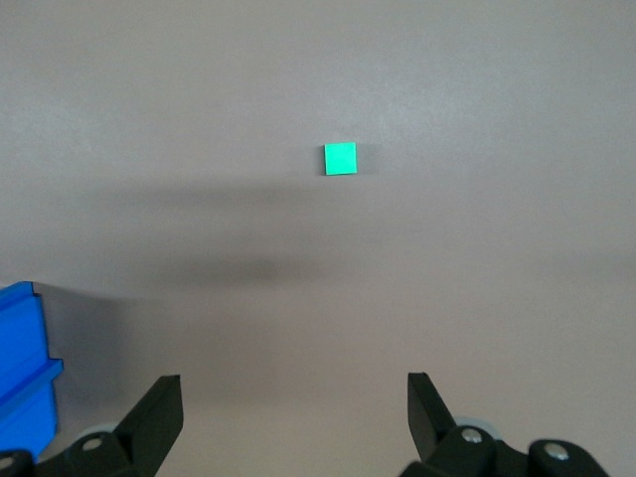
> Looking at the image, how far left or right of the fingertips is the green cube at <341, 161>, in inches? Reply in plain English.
The left/right gap between the gripper fingers and the green cube at <341, 161> measures 1.5 inches to the right.
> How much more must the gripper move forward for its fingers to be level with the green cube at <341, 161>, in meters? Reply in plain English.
The remaining forward travel before the fingers are even with the green cube at <341, 161> is 0.292 meters.
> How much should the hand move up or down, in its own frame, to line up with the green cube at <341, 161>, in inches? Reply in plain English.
For the arm to point straight at the green cube at <341, 161>, its up/down shift in gripper coordinates is 4.6 inches up.
